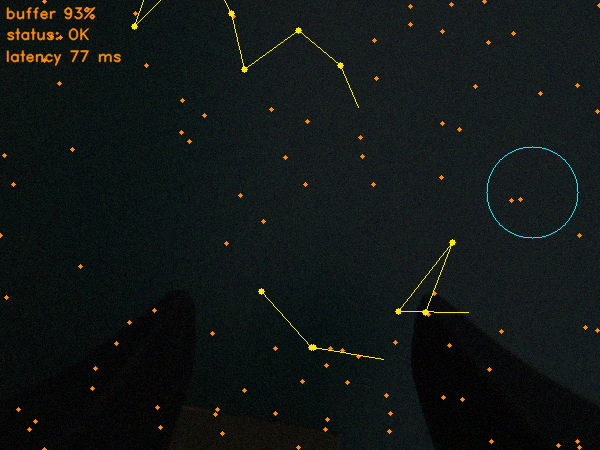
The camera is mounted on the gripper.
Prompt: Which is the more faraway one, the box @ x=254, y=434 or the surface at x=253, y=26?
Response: the surface at x=253, y=26

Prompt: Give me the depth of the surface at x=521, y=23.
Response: 31.1 centimeters

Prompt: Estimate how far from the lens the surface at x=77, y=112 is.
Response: 31.7 centimeters

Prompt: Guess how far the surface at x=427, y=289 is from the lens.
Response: 28.1 centimeters

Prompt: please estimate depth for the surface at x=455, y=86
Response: 30.5 centimeters

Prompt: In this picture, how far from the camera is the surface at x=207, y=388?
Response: 27.7 centimeters

